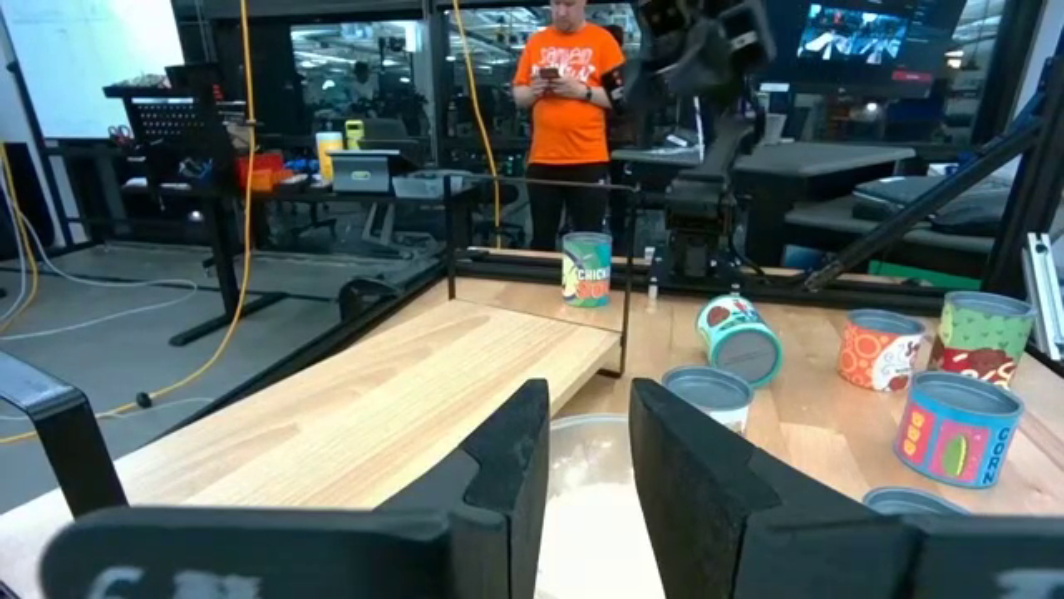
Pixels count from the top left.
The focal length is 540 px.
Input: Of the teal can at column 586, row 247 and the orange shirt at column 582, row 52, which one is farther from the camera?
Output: It would be the orange shirt.
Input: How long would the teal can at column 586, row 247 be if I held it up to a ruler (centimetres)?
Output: I'd guess 9.4 cm.
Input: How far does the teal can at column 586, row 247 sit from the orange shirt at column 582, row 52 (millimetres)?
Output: Looks like 1831 mm.
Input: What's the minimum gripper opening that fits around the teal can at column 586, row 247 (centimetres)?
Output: 5.9 cm, roughly.
